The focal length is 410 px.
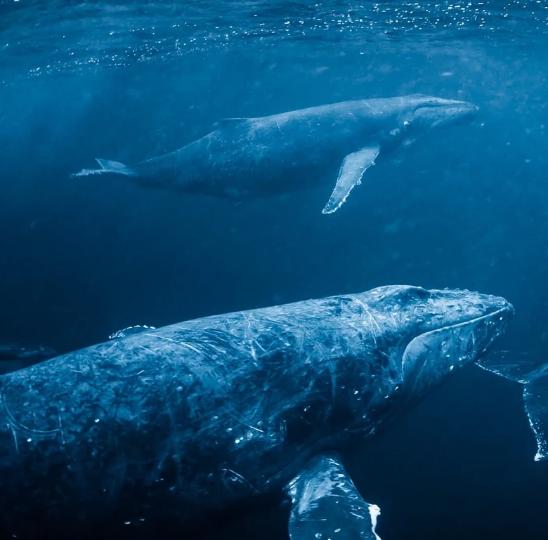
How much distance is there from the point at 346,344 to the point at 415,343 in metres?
1.10

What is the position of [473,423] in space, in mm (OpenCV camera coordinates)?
(3495, 2678, 7227)

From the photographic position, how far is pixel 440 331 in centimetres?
570

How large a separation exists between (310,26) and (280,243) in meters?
15.3

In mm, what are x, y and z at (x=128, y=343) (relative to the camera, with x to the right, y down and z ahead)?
(-1627, 816, 4613)

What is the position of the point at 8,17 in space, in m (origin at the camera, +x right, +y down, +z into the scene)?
(-10.13, -9.66, 15.78)

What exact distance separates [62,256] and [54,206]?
3.60 metres

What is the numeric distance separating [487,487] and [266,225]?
335 inches

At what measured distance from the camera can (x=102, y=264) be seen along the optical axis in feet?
39.0

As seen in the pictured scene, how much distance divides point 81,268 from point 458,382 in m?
10.0

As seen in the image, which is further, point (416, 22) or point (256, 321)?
point (416, 22)

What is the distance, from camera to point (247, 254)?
11.6 m

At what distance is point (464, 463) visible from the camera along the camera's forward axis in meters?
6.59

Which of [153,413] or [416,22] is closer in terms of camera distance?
[153,413]

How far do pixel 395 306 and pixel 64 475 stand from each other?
4316 millimetres

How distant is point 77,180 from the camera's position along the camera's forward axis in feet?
54.0

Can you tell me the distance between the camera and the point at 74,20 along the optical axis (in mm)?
16891

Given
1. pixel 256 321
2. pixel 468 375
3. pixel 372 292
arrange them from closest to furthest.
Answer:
1. pixel 256 321
2. pixel 372 292
3. pixel 468 375

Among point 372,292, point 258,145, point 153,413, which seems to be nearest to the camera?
point 153,413

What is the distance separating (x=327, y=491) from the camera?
4.13 m

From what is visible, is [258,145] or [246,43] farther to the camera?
[246,43]

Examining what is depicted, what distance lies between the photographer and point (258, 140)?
9.94 meters

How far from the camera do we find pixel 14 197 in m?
16.2
